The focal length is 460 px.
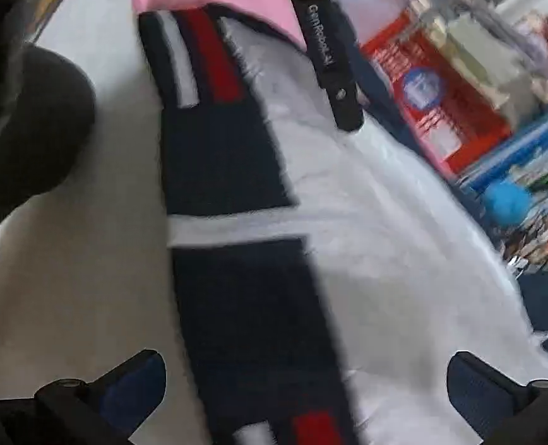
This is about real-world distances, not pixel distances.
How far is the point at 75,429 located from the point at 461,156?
77.7 centimetres

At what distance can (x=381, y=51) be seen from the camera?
917 mm

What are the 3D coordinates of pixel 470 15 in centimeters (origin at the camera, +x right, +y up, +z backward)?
(35.9, 39.2, -78.3)

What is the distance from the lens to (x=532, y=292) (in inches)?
22.24

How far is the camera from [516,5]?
969 mm

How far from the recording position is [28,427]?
8.0 cm

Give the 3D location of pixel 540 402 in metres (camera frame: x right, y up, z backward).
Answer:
(0.051, -0.034, -0.077)

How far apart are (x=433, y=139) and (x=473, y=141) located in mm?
75

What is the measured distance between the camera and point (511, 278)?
1.862 feet

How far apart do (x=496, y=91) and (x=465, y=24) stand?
19.0cm

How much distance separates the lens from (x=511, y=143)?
2.330 ft

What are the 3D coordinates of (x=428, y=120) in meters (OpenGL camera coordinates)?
(0.271, 0.183, -0.809)

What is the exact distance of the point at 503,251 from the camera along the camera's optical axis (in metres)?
0.70

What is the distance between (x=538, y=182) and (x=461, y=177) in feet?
0.43

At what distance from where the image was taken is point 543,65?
67.4cm

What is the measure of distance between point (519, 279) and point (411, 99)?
0.40 meters

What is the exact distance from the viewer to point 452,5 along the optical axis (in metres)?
0.84

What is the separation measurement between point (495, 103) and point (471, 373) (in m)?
0.65
